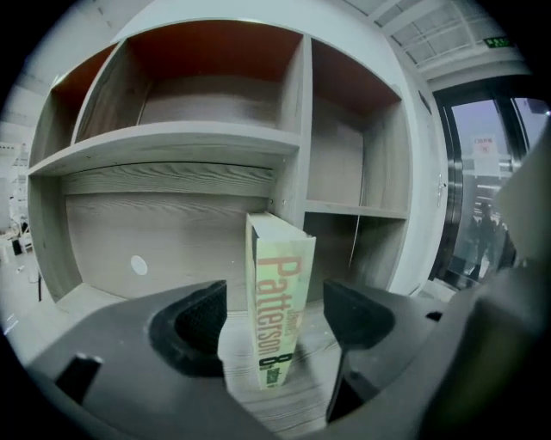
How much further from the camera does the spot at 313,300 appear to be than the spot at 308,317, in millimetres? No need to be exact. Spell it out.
Fifty-three millimetres
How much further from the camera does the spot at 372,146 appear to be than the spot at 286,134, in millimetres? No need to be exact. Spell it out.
One hundred fifty-one millimetres
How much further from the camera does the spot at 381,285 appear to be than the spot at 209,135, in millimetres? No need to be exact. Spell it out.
One hundred thirty-one millimetres
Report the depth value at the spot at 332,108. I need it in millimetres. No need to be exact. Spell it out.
Two hundred forty millimetres
